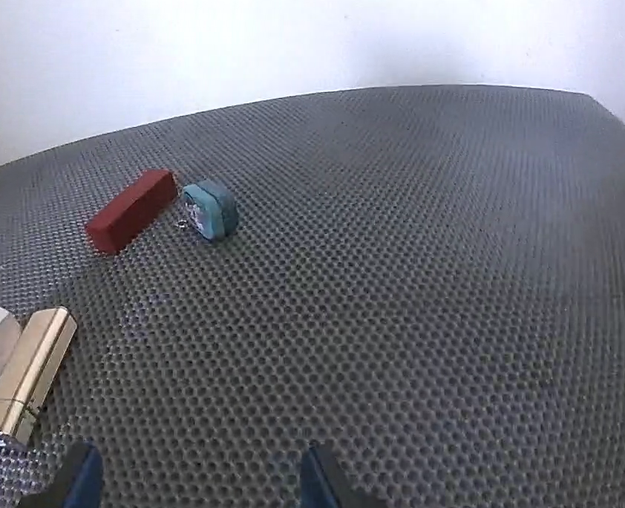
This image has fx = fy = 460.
Prompt: Work out how far the cylinder @ (x=26, y=371) is from the camera's viewpoint. [metres]
Response: about 0.17 meters

Prompt: Checking: how far is the point at (x=361, y=316) from my camera right now? [metres]
Response: about 0.19 meters

Prompt: How long would a straight line from the cylinder @ (x=26, y=371) to the point at (x=152, y=470) be? [metres]
Response: about 0.08 meters

Prompt: Work out which of the point at (x=57, y=492) and the point at (x=172, y=151) is closer to the camera.
Response: the point at (x=57, y=492)

Prompt: From the camera, how far is the point at (x=131, y=46)? [metres]
Response: about 0.38 meters

Prompt: Say the depth of the point at (x=173, y=29). [metres]
Response: about 0.38 meters

